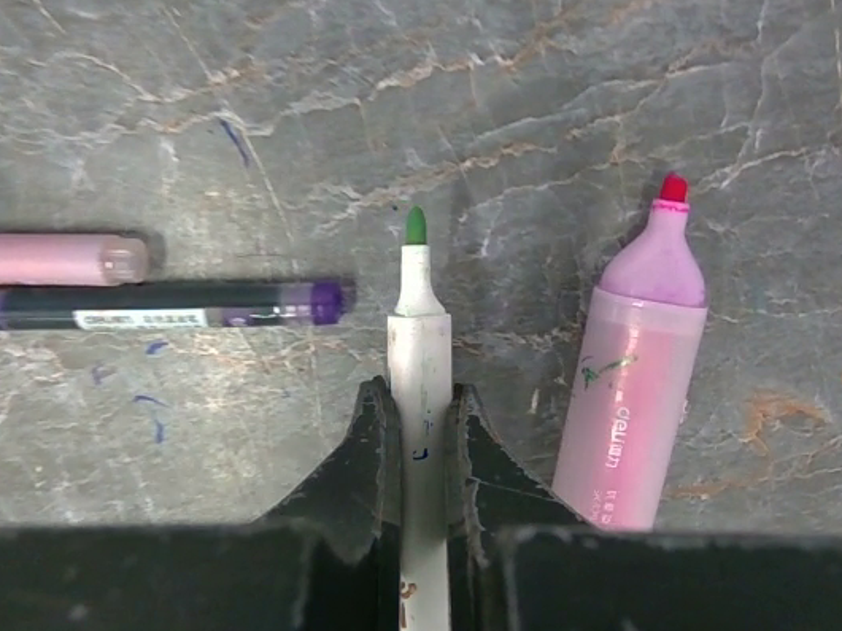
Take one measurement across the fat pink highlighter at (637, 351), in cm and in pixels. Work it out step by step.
Real size ≈ 2.3 cm
Edges: (583, 338), (693, 365)
Apparent size = √((693 - 583)² + (365 - 338)²) = 113 px
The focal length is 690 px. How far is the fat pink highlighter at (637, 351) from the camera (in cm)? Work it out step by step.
Depth = focal length × real size / apparent size = 690 × 2.3 / 113 = 14.0 cm
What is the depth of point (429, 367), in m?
0.128
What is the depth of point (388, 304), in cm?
15.5
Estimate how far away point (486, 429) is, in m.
0.112
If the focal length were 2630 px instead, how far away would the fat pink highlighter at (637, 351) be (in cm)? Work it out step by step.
Depth = focal length × real size / apparent size = 2630 × 2.3 / 113 = 53.5 cm
